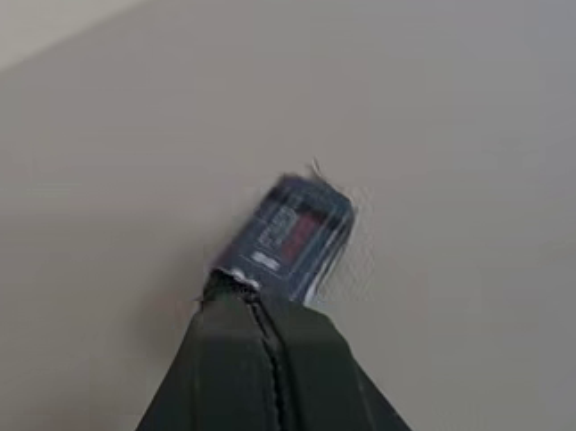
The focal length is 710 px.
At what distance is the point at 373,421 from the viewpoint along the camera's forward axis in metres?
0.068

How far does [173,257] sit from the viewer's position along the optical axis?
15.0cm

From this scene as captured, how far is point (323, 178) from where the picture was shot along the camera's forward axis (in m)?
0.166

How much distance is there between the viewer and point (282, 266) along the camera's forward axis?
132mm

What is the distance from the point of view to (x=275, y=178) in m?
0.166

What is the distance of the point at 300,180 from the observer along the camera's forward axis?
14.8 centimetres

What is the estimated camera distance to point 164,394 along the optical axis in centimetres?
7.1

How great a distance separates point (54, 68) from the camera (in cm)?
19.9

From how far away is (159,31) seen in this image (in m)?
0.212
